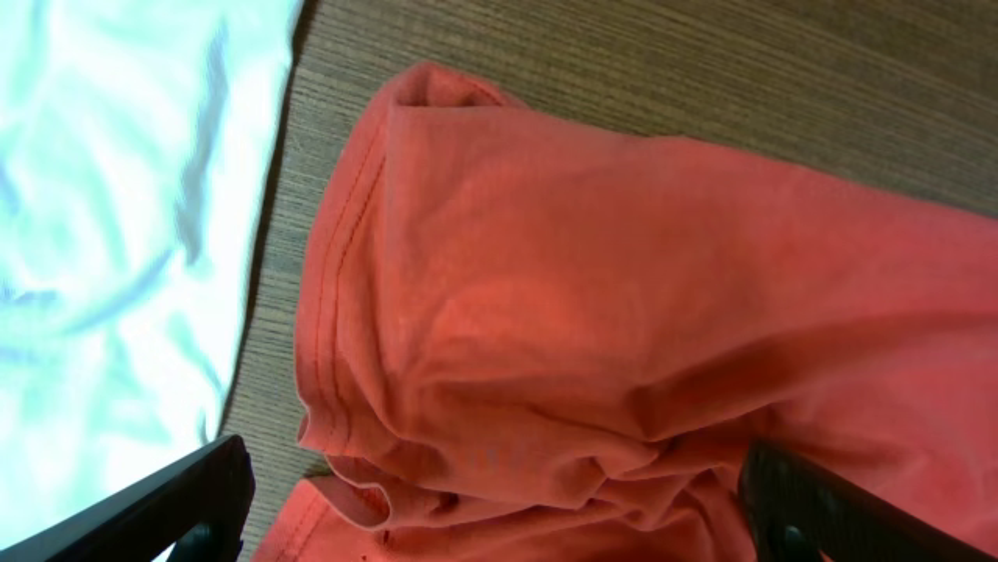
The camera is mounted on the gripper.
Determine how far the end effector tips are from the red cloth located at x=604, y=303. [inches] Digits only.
4.2

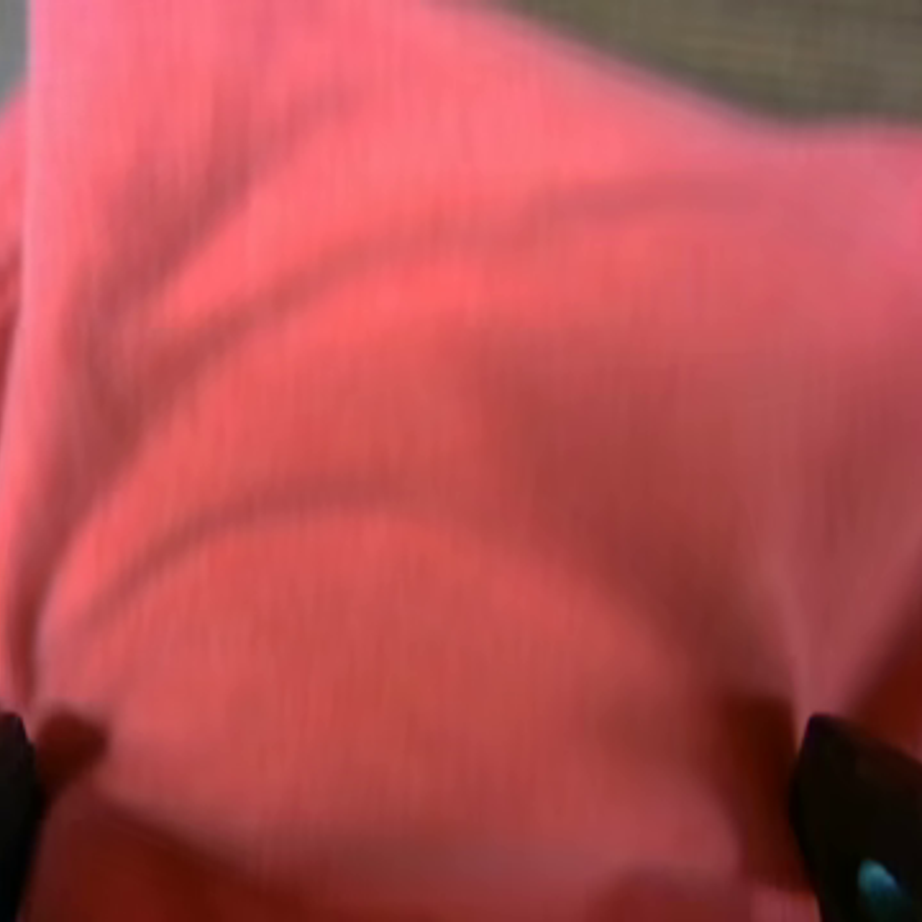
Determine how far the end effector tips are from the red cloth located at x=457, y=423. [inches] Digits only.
1.6

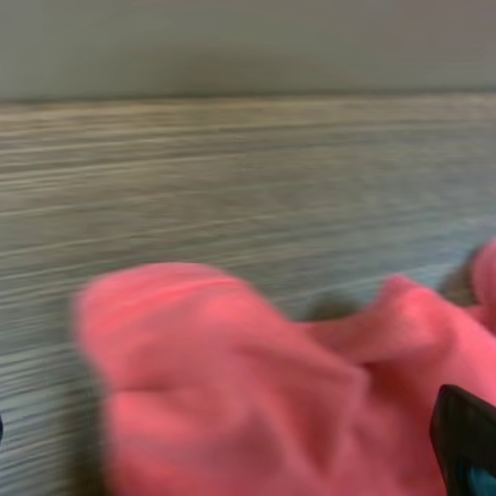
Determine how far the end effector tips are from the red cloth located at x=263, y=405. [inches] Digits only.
1.6

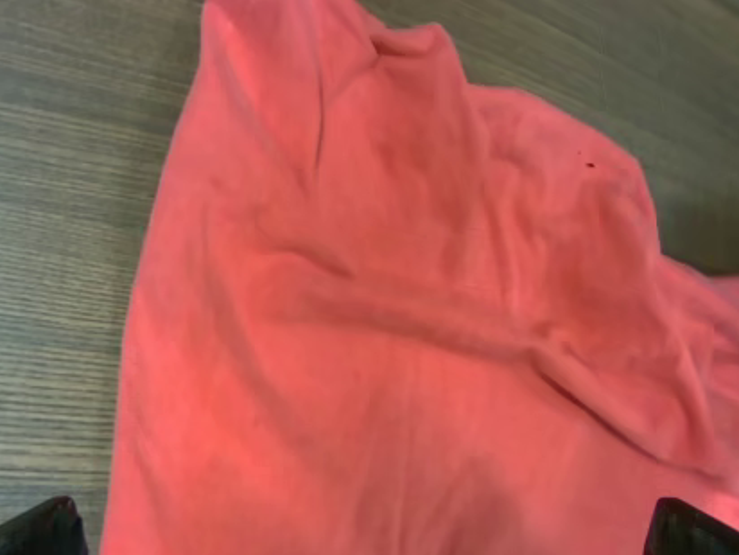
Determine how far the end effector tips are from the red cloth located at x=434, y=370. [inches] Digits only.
7.7

